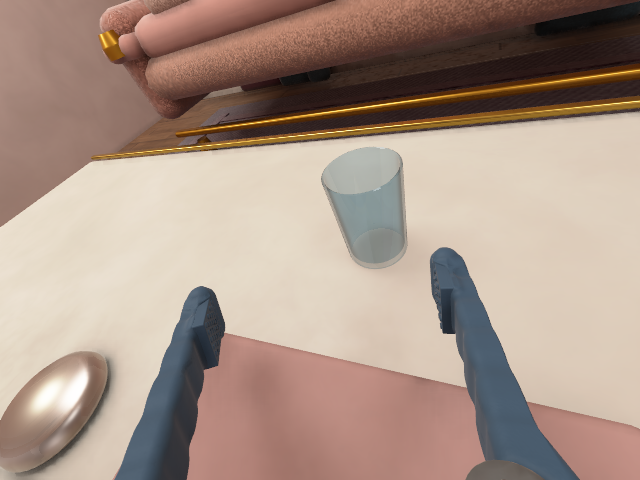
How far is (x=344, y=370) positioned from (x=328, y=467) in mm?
47

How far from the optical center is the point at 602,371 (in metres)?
0.206

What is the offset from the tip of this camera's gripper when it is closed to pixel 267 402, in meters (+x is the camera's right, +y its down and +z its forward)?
(-0.033, 0.066, -0.002)

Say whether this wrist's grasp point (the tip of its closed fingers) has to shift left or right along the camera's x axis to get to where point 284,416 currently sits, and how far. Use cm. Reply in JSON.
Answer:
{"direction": "left", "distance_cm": 2.2}

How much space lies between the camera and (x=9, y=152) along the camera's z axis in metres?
1.928

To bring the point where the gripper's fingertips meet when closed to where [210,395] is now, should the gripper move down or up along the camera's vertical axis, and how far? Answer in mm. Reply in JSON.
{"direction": "down", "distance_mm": 69}

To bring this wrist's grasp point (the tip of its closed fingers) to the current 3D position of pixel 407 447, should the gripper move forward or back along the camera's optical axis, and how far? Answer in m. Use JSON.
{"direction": "back", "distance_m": 0.035}

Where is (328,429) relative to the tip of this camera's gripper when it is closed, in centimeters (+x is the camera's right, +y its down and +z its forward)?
(0.3, 7.0, -2.1)

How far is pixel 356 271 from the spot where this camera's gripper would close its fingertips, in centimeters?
15.9

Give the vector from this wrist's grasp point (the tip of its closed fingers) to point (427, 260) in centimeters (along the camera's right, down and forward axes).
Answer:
(11.4, -0.8, 13.7)

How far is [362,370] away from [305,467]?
0.181 feet

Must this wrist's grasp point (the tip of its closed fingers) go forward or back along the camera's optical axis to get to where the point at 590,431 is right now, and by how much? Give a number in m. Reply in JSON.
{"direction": "back", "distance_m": 0.049}

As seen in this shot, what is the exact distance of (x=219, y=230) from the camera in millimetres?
462

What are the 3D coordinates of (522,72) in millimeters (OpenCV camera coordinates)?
(978, -809, 1397)

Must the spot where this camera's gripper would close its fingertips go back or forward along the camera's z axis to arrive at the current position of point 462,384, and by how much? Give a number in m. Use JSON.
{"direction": "forward", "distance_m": 0.050}

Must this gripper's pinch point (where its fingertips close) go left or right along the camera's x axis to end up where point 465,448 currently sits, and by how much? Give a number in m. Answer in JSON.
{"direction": "right", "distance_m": 0.065}

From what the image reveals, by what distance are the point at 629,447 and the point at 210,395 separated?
20.8cm

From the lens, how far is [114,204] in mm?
649

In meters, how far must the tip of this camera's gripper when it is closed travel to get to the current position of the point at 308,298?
0.153

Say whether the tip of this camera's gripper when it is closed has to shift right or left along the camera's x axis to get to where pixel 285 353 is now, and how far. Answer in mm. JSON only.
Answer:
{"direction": "left", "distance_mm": 25}
